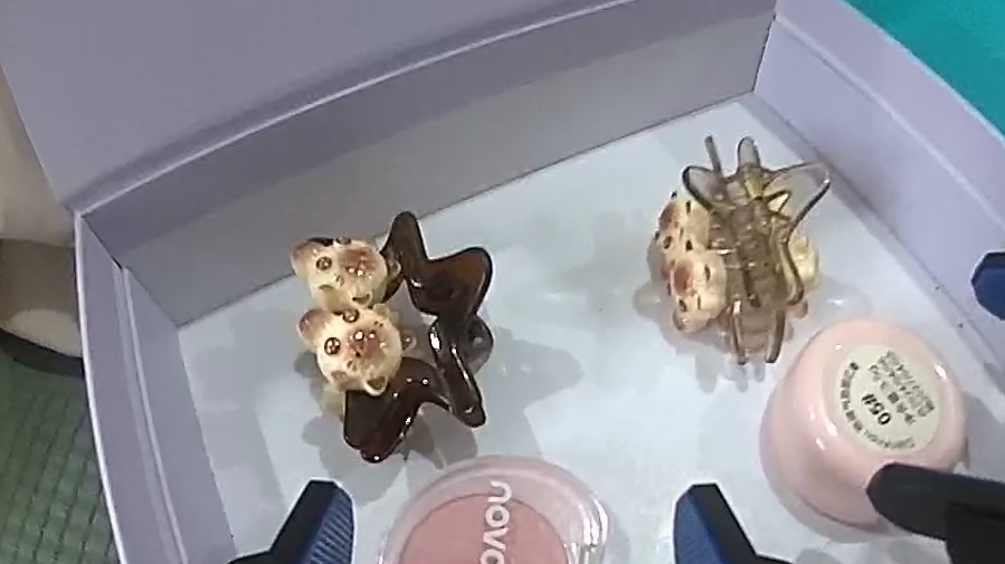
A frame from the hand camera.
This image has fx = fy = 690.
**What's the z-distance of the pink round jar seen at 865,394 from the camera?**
approx. 14.2 centimeters

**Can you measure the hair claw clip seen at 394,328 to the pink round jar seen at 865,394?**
approx. 10.6 centimeters

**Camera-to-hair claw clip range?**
approx. 14.0 centimeters

